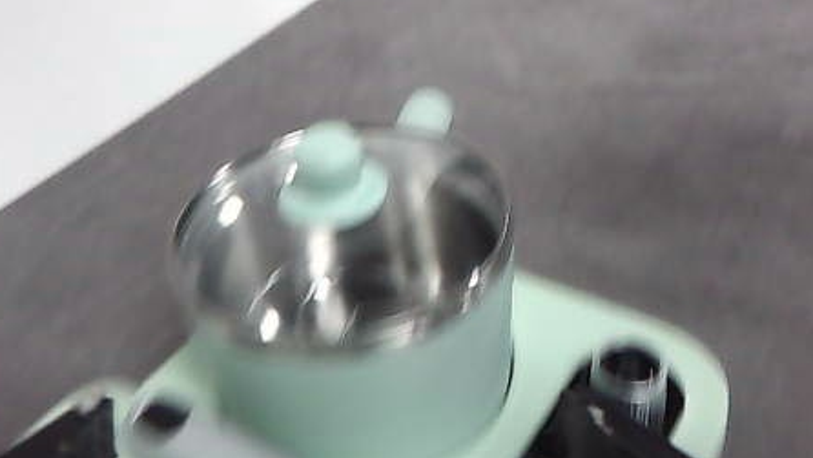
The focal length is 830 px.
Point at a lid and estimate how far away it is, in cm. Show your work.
Position in the image: (347, 236)
Opposite edges: (182, 296), (500, 184)
Apparent size = sqrt((500 - 182)**2 + (296 - 184)**2) = 337 px
Actual size ~ 15.4 cm
Distance from the camera = focal length * actual size / apparent size = 830 * 15.4 / 337 = 37.9 cm
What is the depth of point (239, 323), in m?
0.344
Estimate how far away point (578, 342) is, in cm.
42.3
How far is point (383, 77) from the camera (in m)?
0.796
